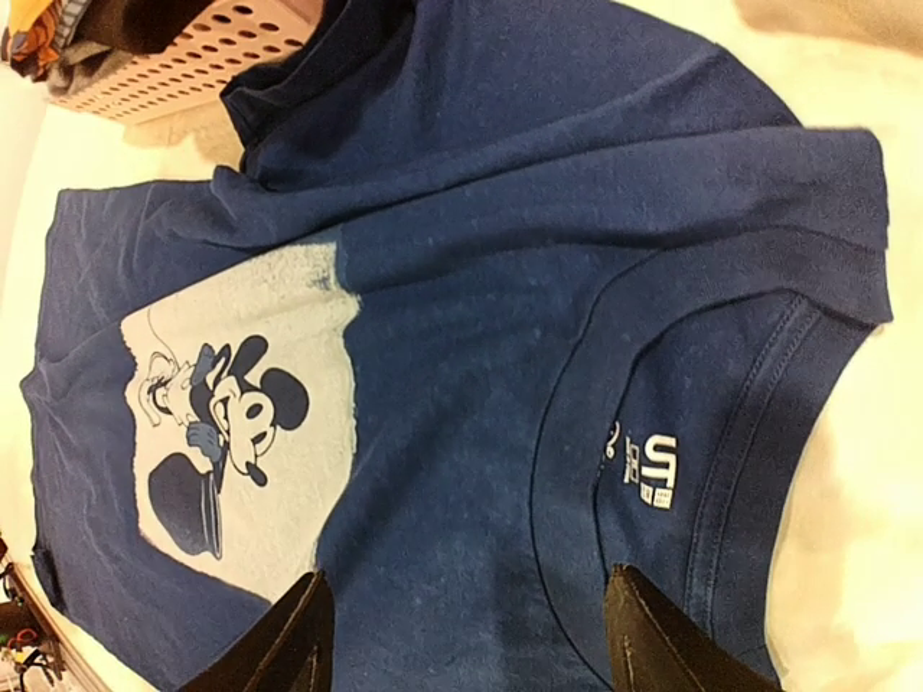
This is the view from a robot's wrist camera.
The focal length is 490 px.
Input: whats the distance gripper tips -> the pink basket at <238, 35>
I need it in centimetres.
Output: 22.4
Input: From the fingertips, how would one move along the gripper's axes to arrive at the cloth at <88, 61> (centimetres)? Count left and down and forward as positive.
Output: (15.5, -13.5, 11.1)
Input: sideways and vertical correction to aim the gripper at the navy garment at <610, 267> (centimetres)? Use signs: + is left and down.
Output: (-4.6, -4.6)
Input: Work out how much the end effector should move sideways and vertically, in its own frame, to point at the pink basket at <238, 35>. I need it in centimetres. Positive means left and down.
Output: (9.8, -13.8)
